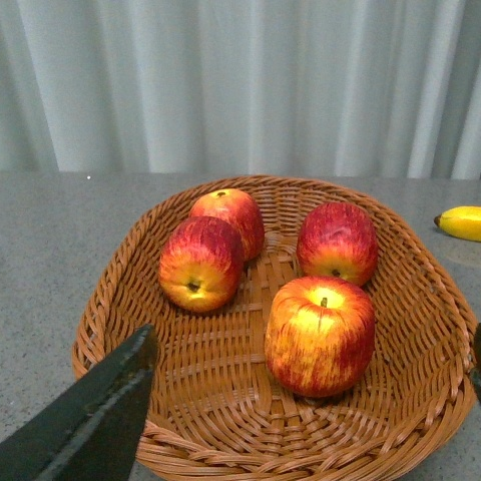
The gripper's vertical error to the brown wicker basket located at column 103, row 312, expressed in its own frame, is 3.3 inches down.
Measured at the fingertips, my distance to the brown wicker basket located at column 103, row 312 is 7.0 inches.
